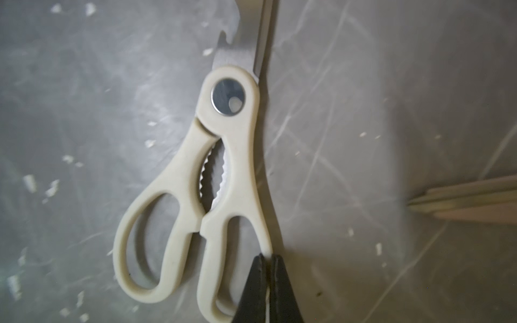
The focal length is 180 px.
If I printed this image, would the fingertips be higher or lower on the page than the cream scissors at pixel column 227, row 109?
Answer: lower
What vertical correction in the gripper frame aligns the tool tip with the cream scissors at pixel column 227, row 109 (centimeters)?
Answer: 7.0 centimeters up
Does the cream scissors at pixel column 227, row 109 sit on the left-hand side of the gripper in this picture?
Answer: yes
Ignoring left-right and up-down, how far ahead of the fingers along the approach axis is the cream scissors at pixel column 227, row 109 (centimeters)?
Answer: 2.8 centimeters
